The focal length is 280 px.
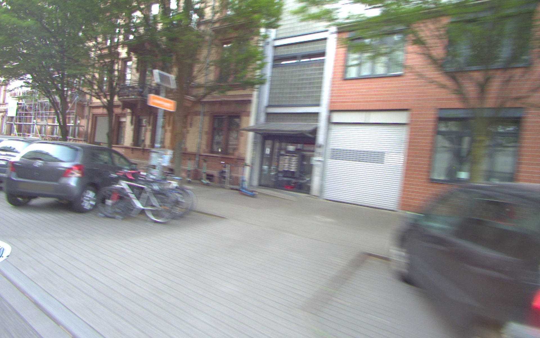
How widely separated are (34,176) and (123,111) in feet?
47.7

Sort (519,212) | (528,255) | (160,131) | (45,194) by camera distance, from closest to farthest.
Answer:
(528,255) < (519,212) < (45,194) < (160,131)

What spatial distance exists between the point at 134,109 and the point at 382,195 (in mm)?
16909

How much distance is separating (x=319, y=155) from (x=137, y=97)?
45.8 ft

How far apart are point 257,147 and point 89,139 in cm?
1653

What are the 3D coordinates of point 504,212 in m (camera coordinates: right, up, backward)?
(2.06, -0.30, -2.45)

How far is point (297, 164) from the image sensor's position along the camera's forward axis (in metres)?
13.0

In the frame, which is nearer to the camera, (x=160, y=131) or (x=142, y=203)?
(x=142, y=203)

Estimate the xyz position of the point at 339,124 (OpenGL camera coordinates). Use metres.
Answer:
(2.95, 2.13, -11.94)

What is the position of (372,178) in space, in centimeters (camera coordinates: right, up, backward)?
(405, -7, -1112)

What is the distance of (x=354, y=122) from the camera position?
11.5 meters

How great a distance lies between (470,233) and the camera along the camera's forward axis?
2645 mm

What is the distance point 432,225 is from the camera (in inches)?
139

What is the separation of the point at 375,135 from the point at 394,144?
79 centimetres

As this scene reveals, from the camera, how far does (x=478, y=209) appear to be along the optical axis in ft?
8.55

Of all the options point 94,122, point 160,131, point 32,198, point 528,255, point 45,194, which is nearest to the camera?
point 528,255

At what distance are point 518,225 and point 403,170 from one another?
900 centimetres

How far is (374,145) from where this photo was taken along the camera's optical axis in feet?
36.5

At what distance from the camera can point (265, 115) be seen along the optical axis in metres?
14.0

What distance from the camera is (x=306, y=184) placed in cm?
1479

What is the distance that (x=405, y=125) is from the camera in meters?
10.6

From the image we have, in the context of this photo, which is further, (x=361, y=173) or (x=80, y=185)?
(x=361, y=173)
